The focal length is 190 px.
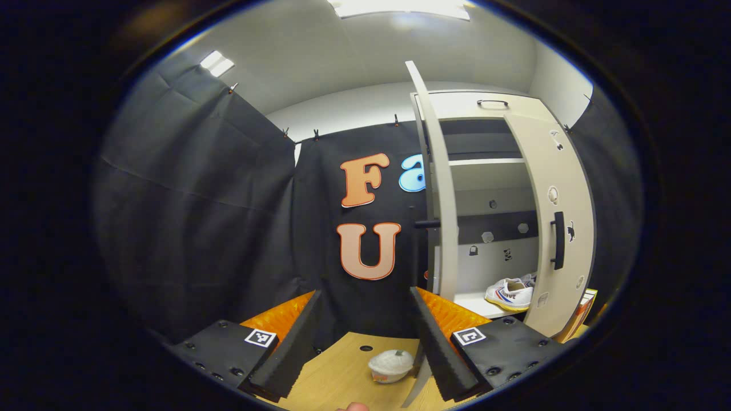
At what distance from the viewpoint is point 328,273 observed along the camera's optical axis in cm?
94.6

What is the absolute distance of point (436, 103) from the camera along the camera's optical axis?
19.67 inches

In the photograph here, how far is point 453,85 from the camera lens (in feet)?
4.97

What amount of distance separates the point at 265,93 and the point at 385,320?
10.483 ft

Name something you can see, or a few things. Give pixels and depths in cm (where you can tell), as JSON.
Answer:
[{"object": "yellow sole", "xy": [506, 307]}, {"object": "pale shelf", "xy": [473, 304], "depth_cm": 42.2}, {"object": "small white lidded cup", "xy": [390, 366]}, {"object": "light wooden counter", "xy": [343, 377]}]

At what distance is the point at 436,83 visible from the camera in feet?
5.22

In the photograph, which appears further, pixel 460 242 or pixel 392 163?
pixel 392 163

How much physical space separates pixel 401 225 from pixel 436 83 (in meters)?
2.08

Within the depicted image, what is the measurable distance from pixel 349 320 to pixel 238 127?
1287 millimetres

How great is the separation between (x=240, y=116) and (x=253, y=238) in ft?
2.12

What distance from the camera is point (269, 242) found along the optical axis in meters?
0.76

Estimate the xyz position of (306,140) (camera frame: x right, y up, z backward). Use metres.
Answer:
(-0.426, 0.565, -1.194)

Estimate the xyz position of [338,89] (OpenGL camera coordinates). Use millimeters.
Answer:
(-367, 1863, -1992)

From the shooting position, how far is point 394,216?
0.86 metres

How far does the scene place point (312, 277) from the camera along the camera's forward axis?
0.89m

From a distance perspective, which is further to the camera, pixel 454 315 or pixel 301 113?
pixel 301 113

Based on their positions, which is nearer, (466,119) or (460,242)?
(466,119)

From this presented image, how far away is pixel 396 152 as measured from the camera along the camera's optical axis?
953mm
